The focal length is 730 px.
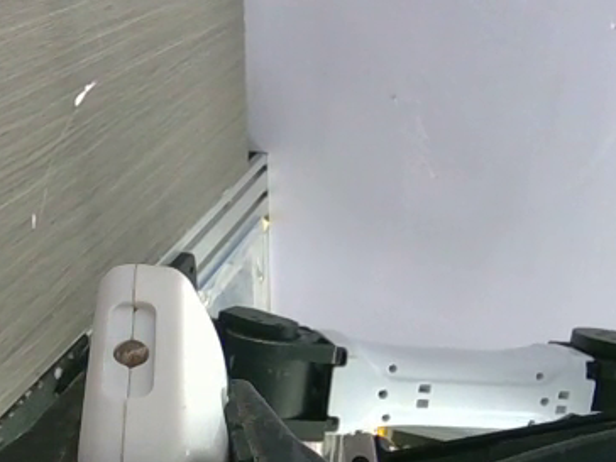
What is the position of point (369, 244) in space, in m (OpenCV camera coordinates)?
(0.060, 0.015, 0.791)

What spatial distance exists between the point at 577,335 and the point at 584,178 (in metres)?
0.188

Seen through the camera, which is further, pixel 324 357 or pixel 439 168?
pixel 439 168

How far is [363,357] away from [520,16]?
0.339 m

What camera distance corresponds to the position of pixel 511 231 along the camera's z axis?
745 millimetres

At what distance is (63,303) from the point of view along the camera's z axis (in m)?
0.443

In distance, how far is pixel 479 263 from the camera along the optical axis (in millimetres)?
768

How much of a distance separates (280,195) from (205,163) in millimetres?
160

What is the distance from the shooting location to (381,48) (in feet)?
2.296

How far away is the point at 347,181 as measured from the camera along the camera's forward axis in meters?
0.765

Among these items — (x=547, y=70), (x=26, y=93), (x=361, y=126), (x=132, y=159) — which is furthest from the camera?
(x=361, y=126)

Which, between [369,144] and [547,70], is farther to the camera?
[369,144]

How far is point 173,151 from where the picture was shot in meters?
0.575

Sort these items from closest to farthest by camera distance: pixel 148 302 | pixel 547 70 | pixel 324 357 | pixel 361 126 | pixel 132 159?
pixel 148 302
pixel 324 357
pixel 132 159
pixel 547 70
pixel 361 126

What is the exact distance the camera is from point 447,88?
70.2cm

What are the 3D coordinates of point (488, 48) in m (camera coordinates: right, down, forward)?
(0.149, -0.155, 0.679)

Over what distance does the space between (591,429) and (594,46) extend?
52.3 centimetres

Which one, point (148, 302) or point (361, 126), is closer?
point (148, 302)

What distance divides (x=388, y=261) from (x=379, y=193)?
0.076m

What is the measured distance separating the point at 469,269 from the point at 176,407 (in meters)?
0.700

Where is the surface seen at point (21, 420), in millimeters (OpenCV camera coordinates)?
(-170, 112, 406)

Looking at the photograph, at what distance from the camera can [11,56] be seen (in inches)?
14.49

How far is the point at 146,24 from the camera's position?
510 millimetres
